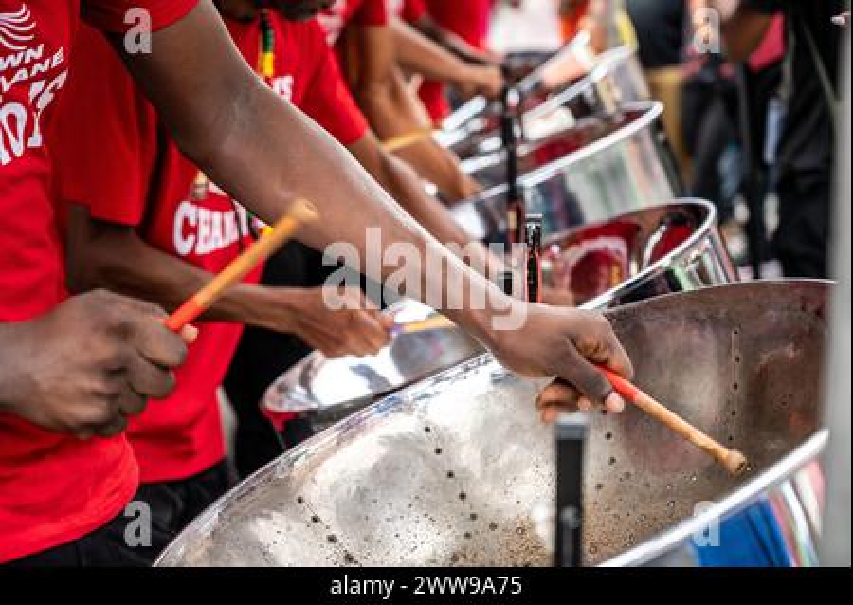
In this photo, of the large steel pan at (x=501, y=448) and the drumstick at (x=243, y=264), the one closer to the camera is the drumstick.
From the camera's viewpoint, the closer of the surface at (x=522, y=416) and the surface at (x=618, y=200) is the surface at (x=522, y=416).
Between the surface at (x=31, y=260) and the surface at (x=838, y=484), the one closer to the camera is the surface at (x=838, y=484).
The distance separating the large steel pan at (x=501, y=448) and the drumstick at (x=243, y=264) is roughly 42 cm.
